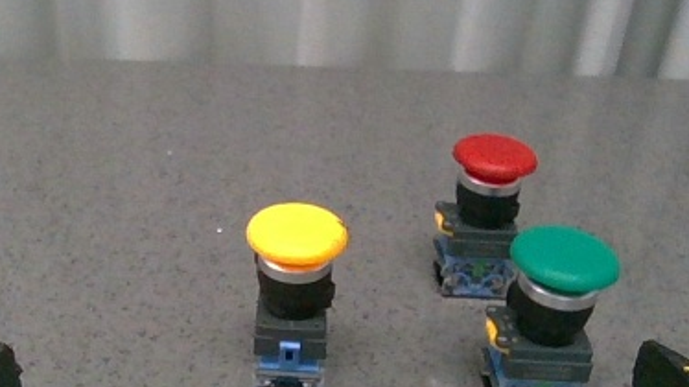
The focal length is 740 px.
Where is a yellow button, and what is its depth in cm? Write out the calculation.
Position in the image: (291, 234)
Edge pixels: (247, 235), (347, 235)
Span in the image = 347 - 247 = 100 px
Physical span ~ 3.8 cm
Depth = focal length * physical span / span in the image = 740 * 3.8 / 100 = 28.1 cm
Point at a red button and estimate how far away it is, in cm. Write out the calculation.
Position in the image: (492, 157)
Edge pixels: (455, 159), (537, 159)
Span in the image = 537 - 455 = 82 px
Physical span ~ 3.7 cm
Depth = focal length * physical span / span in the image = 740 * 3.7 / 82 = 33.4 cm
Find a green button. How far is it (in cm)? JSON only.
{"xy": [562, 258], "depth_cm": 26.5}
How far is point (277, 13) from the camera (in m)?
0.667
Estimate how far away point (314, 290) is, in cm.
28.3
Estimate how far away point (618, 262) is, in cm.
26.3
